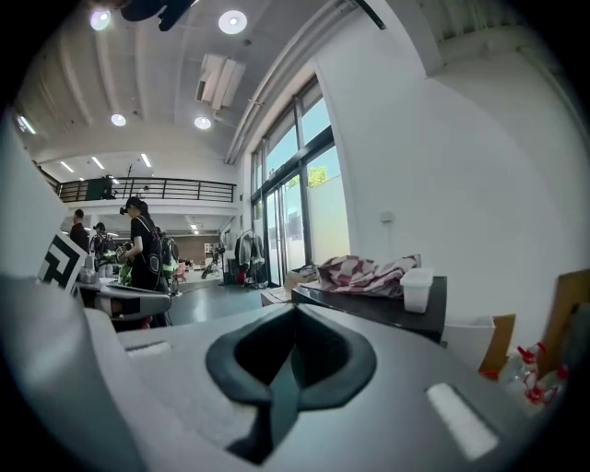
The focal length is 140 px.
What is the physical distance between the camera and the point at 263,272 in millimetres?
3403

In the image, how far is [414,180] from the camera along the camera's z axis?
0.81 m

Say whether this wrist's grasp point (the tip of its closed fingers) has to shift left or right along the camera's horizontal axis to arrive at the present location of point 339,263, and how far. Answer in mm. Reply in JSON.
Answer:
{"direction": "right", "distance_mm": 200}

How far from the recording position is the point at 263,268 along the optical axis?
342.0cm

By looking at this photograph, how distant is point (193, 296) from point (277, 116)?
4.91m

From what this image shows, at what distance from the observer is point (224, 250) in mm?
4239

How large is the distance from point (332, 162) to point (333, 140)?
351mm

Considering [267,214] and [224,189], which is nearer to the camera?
[267,214]

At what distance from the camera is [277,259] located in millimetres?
2990

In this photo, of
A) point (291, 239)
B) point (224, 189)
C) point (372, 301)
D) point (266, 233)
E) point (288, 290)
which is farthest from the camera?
point (224, 189)

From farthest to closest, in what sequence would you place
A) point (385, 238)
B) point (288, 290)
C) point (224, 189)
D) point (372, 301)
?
point (224, 189) > point (288, 290) > point (385, 238) > point (372, 301)

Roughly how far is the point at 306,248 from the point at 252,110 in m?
3.83

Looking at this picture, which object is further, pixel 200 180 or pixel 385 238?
pixel 200 180

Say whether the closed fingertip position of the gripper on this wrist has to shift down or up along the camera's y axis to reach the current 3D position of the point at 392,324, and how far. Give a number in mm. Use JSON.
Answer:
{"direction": "down", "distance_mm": 153}

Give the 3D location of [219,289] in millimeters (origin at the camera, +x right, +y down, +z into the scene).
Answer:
(-1965, 1426, 3206)

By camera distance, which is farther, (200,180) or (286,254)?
(200,180)

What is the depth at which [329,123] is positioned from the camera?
5.833ft

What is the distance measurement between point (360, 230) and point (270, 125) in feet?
12.80

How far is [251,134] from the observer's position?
11.719ft

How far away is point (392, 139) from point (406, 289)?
1.24 m

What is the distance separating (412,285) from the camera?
0.27 meters

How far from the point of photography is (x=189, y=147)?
354.3 cm

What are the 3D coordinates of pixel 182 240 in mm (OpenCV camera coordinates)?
(-4608, 223, 4781)

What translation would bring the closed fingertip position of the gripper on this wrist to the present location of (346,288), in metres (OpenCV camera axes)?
(0.205, 0.159, 0.409)

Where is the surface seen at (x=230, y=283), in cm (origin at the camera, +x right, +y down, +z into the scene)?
(-194.8, 146.1, 383.2)

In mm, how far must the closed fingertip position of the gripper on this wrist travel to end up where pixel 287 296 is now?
1532

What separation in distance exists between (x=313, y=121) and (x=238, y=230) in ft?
12.42
